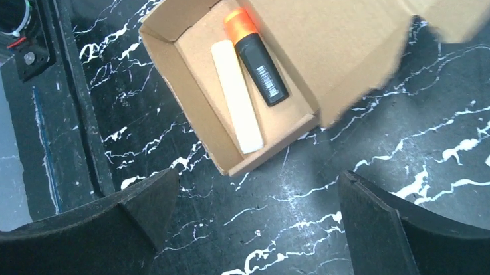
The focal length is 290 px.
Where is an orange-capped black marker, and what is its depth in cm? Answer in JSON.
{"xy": [242, 32], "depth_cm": 29.1}
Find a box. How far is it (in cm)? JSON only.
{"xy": [332, 24], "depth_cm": 20.3}
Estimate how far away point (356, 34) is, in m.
0.192
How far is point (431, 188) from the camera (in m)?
0.242
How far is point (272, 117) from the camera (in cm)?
29.1
